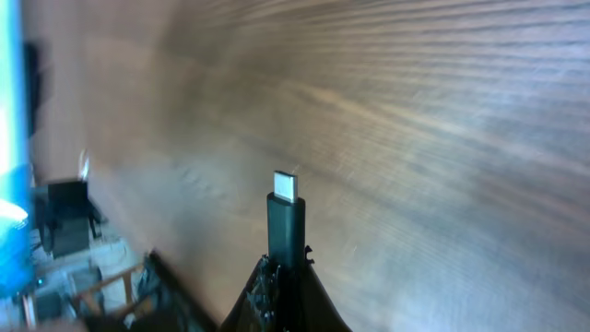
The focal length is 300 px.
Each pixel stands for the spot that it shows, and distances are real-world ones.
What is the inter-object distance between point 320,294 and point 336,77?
0.228 meters

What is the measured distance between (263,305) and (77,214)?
3713 mm

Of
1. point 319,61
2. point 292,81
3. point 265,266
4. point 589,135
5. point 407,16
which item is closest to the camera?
point 265,266

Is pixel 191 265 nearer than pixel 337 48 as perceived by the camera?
No

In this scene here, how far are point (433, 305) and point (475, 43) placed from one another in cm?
19.4

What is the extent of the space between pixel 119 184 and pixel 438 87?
67.3cm

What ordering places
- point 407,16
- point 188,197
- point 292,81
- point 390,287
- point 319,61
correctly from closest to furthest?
point 407,16 → point 390,287 → point 319,61 → point 292,81 → point 188,197

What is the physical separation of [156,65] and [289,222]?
1.612ft

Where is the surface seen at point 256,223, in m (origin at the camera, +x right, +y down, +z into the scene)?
(-0.043, 0.072, 0.364)

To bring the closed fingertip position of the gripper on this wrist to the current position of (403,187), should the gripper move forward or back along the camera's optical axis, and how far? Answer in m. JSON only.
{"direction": "forward", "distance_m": 0.144}

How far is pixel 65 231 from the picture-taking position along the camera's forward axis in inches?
117.27

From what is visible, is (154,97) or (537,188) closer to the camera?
(537,188)

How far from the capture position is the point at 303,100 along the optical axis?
29.4 centimetres

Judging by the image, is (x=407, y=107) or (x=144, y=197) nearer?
(x=407, y=107)

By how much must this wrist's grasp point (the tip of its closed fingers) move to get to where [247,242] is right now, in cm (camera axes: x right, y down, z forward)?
(-5.7, 6.3, 28.4)

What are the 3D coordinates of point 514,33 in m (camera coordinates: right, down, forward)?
(0.136, -0.080, 0.181)

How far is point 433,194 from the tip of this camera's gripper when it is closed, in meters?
0.167

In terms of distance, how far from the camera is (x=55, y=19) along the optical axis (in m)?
0.682

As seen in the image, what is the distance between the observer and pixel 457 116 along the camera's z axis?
20.7 cm

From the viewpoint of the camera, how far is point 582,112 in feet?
0.545

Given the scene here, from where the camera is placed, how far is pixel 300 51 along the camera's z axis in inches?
11.37

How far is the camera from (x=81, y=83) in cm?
75.2

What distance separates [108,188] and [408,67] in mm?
738

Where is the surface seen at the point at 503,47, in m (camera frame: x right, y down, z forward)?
(0.132, -0.073, 0.185)

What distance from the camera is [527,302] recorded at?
0.192 meters

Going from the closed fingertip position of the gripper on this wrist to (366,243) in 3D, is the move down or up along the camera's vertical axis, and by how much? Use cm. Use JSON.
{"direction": "down", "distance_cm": 3.6}

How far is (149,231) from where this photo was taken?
578 millimetres
